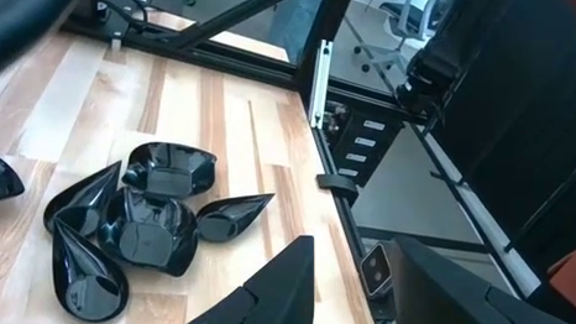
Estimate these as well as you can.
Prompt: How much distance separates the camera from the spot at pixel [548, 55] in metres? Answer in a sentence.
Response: Relative to the camera, the spot at pixel [548, 55] sits at a depth of 2.05 m.

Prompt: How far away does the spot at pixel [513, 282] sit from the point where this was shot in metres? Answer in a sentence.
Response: The spot at pixel [513, 282] has a depth from the camera of 1.90 m.

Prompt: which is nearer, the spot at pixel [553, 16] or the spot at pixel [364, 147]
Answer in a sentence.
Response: Of the spot at pixel [364, 147] and the spot at pixel [553, 16], the one nearer the lens is the spot at pixel [364, 147].

